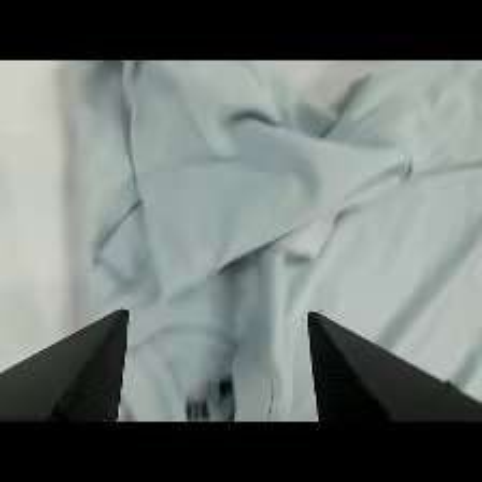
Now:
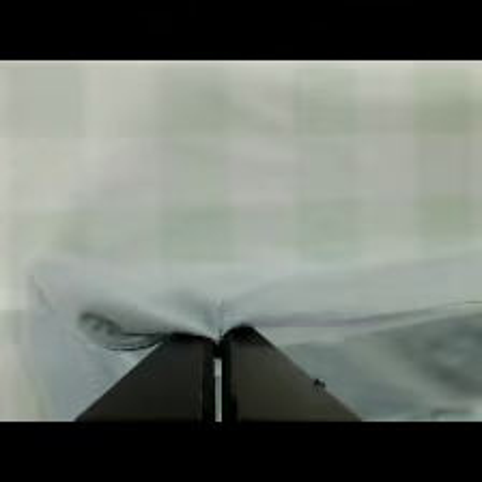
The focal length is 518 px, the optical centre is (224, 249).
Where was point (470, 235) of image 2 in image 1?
out of view
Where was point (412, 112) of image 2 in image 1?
out of view
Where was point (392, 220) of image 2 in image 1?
out of view
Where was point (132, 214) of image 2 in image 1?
out of view
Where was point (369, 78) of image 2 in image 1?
out of view
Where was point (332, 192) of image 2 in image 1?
out of view
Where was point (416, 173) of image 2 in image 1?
out of view
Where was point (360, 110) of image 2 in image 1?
out of view
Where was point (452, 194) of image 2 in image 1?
out of view
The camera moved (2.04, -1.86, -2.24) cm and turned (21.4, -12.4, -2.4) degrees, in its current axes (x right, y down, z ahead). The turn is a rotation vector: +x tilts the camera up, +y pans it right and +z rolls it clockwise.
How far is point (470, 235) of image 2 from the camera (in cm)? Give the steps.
Match in image 1: out of view, so can't triangulate
Estimated depth ≈ 32.4 cm
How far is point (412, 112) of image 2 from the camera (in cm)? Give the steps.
Match in image 1: out of view, so can't triangulate
Estimated depth ≈ 31.6 cm
